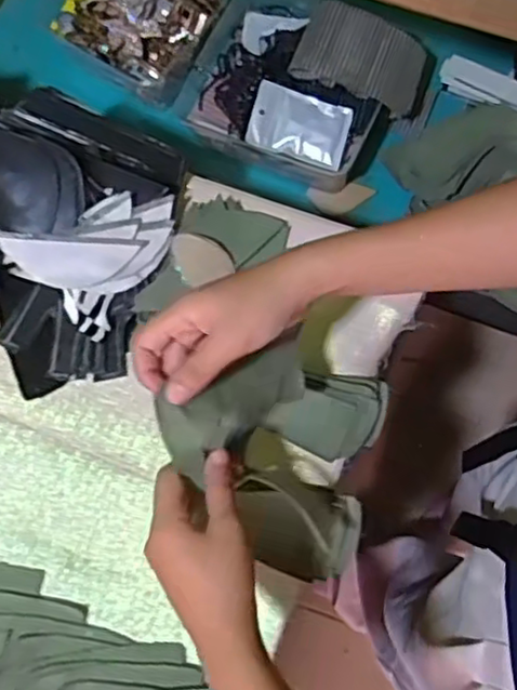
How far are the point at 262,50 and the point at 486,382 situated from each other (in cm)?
77.4

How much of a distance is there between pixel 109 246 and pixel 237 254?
3.97 inches

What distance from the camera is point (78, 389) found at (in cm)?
61.2

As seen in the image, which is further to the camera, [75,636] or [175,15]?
[175,15]

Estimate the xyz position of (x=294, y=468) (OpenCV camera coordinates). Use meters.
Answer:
(0.031, 0.098, 0.580)

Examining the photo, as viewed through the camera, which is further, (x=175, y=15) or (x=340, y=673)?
(x=340, y=673)

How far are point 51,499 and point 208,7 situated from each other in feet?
1.747

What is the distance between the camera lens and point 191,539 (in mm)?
442

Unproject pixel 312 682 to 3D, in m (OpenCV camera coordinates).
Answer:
(0.092, 0.548, 1.194)

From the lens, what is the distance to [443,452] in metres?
1.318

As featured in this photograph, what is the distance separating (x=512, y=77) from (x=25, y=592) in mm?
681

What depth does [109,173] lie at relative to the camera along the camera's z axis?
0.596 m

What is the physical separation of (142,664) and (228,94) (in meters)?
0.538

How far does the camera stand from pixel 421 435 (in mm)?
1315

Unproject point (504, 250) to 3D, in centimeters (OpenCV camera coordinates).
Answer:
(14.6, -5.6, 40.4)

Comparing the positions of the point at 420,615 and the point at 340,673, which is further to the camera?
the point at 340,673

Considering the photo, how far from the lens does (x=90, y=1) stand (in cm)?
78.2

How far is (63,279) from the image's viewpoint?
1.911ft

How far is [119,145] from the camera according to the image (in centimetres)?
63.0

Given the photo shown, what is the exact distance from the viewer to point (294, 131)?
28.03 inches

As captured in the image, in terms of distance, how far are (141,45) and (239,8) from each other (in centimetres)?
11.9

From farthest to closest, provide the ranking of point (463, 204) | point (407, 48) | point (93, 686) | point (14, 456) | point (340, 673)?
point (340, 673) → point (407, 48) → point (14, 456) → point (93, 686) → point (463, 204)

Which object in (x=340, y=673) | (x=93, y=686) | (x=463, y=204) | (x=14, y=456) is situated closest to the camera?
(x=463, y=204)
